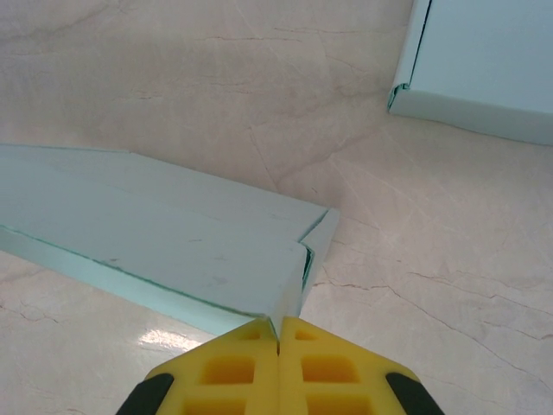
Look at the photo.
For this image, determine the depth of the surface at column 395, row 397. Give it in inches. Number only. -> 2.2
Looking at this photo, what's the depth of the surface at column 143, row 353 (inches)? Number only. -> 9.6
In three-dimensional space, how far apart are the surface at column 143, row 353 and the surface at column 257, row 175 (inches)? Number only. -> 6.0
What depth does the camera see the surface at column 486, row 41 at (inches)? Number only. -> 6.5
